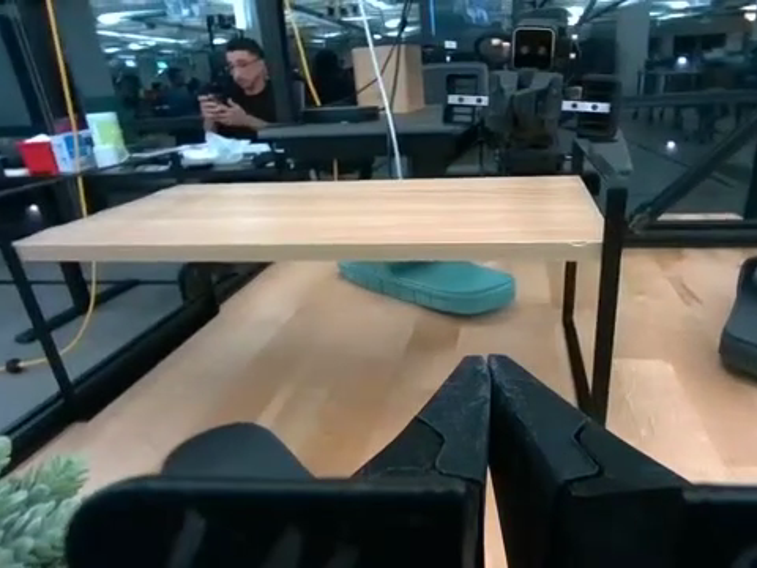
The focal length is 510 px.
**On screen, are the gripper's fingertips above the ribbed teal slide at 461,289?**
No.

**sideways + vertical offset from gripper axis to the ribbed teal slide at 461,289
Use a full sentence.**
The alignment correction needed for the ribbed teal slide at 461,289 in the gripper's own frame is 0.4 inches right and 5.1 inches down.

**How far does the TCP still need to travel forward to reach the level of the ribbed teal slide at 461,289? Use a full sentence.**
The gripper's remaining advance to be level with the ribbed teal slide at 461,289 is 16.3 inches.

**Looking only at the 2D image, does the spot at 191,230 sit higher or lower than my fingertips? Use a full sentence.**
The spot at 191,230 is higher in the 2D image.

